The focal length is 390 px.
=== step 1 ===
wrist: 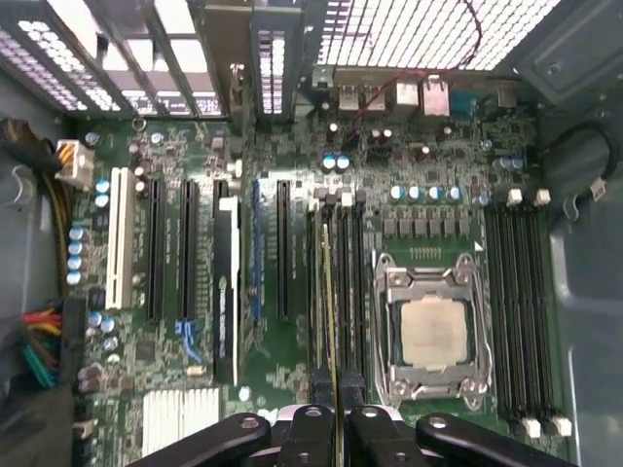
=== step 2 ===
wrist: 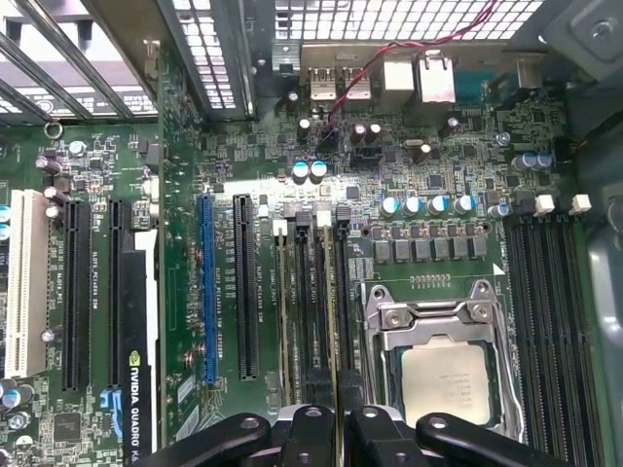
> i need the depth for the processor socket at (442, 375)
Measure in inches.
~7.5 inches
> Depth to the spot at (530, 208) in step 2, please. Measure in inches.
~7.7 inches
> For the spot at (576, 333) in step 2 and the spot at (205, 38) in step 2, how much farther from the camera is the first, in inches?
~2.5 inches
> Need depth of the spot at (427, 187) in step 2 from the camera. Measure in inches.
~8.2 inches
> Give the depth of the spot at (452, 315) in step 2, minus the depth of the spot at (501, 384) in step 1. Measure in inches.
-2.1 inches
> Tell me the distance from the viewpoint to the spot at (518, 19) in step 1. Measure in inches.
~7.6 inches
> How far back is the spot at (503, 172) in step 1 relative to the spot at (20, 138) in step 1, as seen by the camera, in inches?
~3.3 inches
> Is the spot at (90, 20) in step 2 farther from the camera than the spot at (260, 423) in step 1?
yep
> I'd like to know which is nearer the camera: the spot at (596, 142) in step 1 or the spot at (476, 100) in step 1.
the spot at (596, 142) in step 1
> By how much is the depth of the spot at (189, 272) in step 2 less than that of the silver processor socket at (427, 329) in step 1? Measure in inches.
3.7 inches
